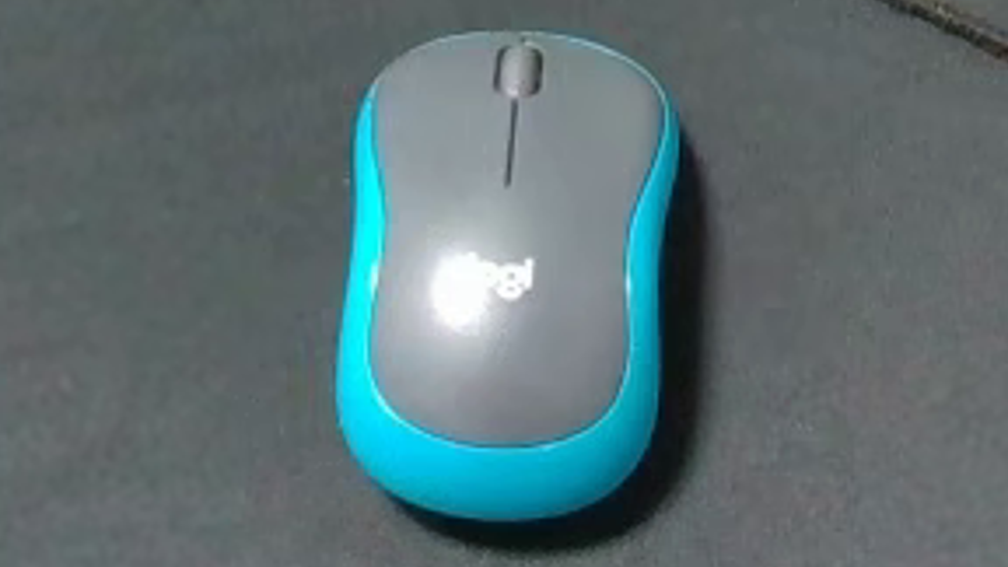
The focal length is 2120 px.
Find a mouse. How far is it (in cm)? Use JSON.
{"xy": [512, 152], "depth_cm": 35.3}
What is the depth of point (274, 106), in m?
0.40
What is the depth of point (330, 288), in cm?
37.7
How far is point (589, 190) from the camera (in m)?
0.35
